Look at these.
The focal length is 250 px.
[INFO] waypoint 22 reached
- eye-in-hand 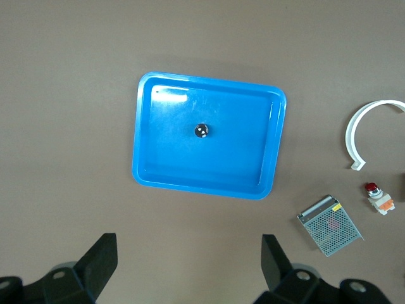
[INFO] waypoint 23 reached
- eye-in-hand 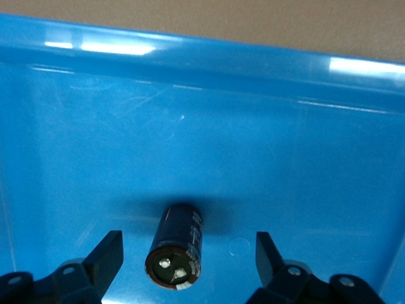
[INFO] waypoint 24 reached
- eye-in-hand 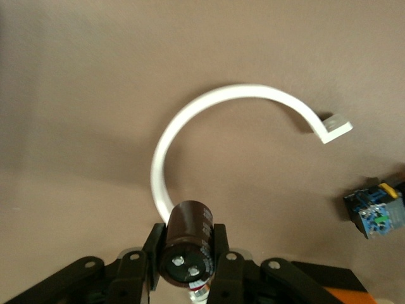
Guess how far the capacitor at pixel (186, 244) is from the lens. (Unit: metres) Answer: About 0.122 m
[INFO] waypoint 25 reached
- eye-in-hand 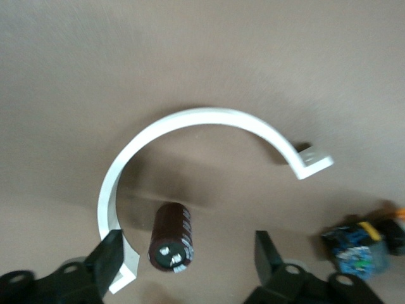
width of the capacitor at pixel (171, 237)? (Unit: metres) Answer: About 0.027 m
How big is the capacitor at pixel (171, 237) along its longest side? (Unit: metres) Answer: About 0.050 m
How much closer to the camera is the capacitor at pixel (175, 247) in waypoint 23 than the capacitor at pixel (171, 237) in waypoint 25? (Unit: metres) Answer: 0.029 m
